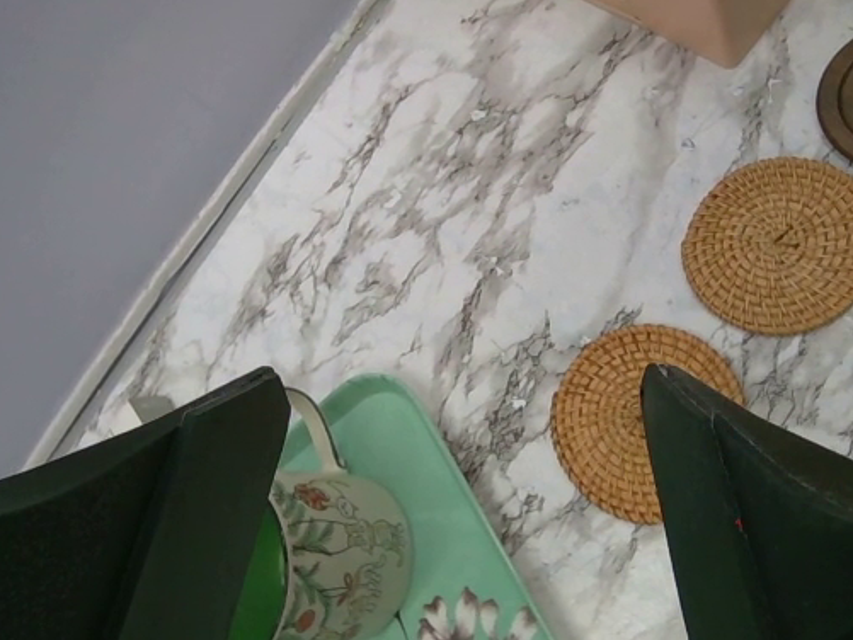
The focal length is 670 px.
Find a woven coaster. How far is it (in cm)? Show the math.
Location: (782, 247)
Edge pixels: (715, 313), (851, 177)
Span in pixels = √((851 - 715)² + (313 - 177)²) = 192 px
True span ≈ 9.9 cm
Distance = focal length × true span / span in pixels = 670 × 9.9 / 192 = 34.5 cm
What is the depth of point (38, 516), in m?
0.070
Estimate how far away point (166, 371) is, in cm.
55.0
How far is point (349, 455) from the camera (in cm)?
44.4
